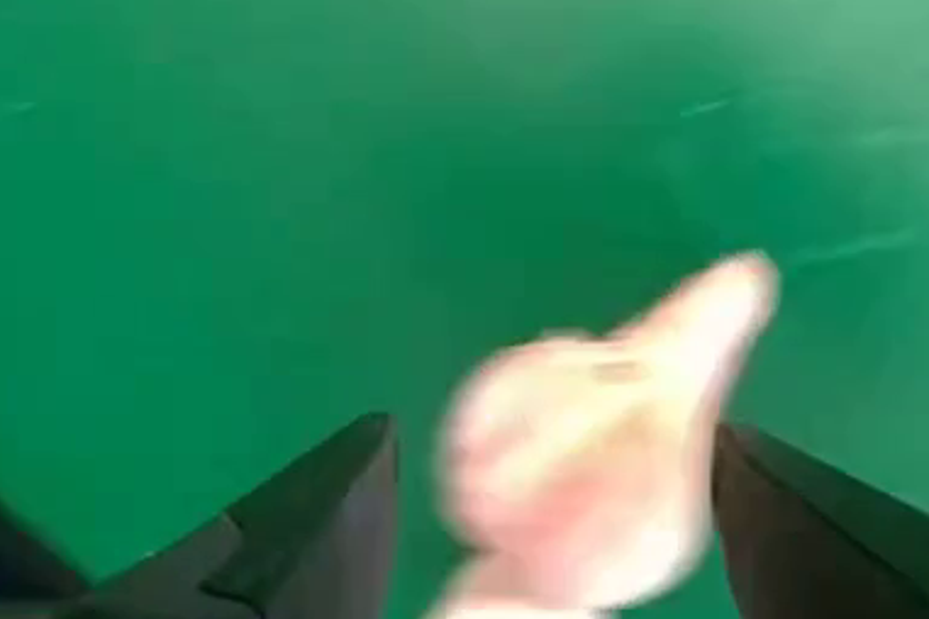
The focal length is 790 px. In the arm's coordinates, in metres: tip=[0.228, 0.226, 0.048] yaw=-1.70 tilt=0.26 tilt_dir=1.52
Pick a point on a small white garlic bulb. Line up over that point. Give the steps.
Small white garlic bulb: pixel (586, 413)
Going straight down, the gripper lands at: (565, 436)
Gap right in the picture ≈ 0.003 m
Gap up in the picture ≈ 0.003 m
Picture right, in the arm's axes = (cos(yaw), sin(yaw)) = (cos(-1.70), sin(-1.70)) = (-0.129, -0.992)
Picture up, in the arm's axes = (-sin(yaw), cos(yaw)) = (0.992, -0.129)
Move = gap right · picture right + gap up · picture up = 0.003 · (-0.129, -0.992) + 0.003 · (0.992, -0.129) = (0.003, -0.003) m
Target = tip + move = (0.228, 0.226) + (0.003, -0.003) = (0.231, 0.223) m
Distance to move = √(0.003² + (-0.003)²) = 0.004 m
Lined up to begin with (within 0.02 m)? 0.004 < 0.02, so yes
